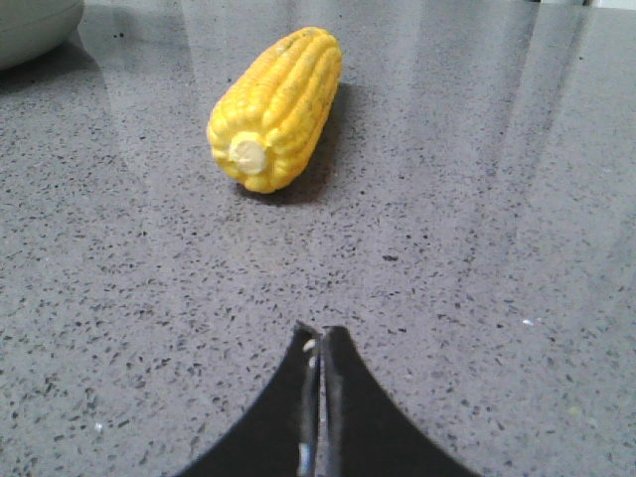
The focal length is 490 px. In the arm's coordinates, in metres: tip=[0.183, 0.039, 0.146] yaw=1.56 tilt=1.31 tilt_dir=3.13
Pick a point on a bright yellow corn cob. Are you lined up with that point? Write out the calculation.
Bright yellow corn cob: at (265, 124)
Going straight down, the gripper lands at: (324, 448)
Error right in the image ≈ -0.022 m
Error up in the image ≈ 0.119 m
Image right, in the arm's axes = (cos(yaw), sin(yaw)) = (cos(1.56), sin(1.56)) = (0.011, 1.000)
Image up, in the arm's axes = (-sin(yaw), cos(yaw)) = (-1.000, 0.011)
Move = error right × image right + error up × image up = -0.022 × (0.011, 1.000) + 0.119 × (-1.000, 0.011) = (-0.119, -0.021) m
Target = tip + move = (0.183, 0.039) + (-0.119, -0.021) = (0.064, 0.018) m
Length of the move = √((-0.119)² + (-0.021)²) = 0.121 m
Lined up (within 0.02 m)? 0.121 ≥ 0.02, so no
